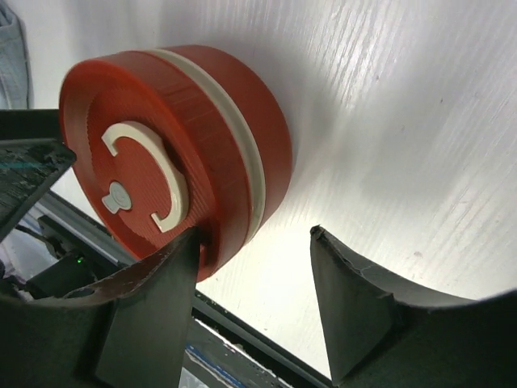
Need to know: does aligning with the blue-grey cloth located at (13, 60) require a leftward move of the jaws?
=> yes
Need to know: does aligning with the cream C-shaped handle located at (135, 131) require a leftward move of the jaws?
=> yes
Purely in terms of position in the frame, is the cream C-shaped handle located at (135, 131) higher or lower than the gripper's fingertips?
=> In the frame, the cream C-shaped handle located at (135, 131) appears higher than the gripper's fingertips.
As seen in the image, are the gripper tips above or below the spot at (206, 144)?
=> The gripper tips appear below the spot at (206, 144) in the image.
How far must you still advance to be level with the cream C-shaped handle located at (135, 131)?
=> It's 2.1 cm.
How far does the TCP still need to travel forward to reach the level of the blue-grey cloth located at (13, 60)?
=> Approx. 17.3 cm.
